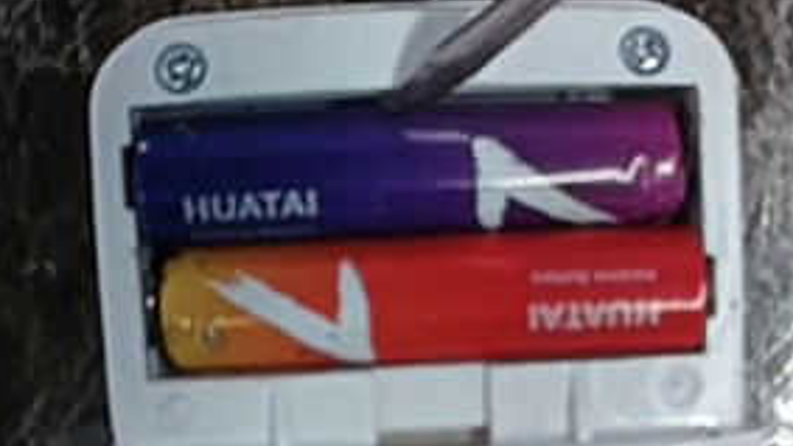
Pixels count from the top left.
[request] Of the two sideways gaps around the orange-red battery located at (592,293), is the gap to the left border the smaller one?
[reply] No
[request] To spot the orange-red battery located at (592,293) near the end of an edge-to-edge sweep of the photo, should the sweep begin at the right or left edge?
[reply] Left
